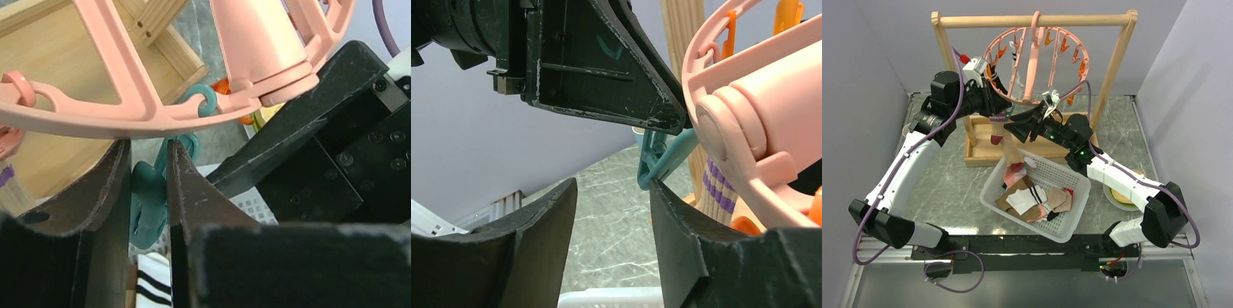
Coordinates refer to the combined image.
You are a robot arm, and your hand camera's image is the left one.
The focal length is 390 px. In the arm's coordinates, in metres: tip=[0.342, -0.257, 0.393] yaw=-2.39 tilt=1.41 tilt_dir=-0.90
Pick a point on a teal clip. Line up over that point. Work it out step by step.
Teal clip: pixel (142, 207)
Spot straight below the gripper: (153, 146)
Offset right in the picture ≈ -0.002 m
Offset up in the picture ≈ -0.023 m
Picture right, in the arm's axes = (cos(yaw), sin(yaw)) = (cos(-2.39), sin(-2.39)) = (-0.731, -0.683)
Picture up, in the arm's axes = (-sin(yaw), cos(yaw)) = (0.683, -0.731)
Move = offset right × picture right + offset up × picture up = -0.002 × (-0.731, -0.683) + (-0.023) × (0.683, -0.731) = (-0.014, 0.018) m
New position = tip + move = (0.342, -0.257) + (-0.014, 0.018) = (0.328, -0.239) m
Length of the move = √((-0.014)² + 0.018²) = 0.023 m
Lined up already (within 0.02 m)? 0.023 ≥ 0.02, so no
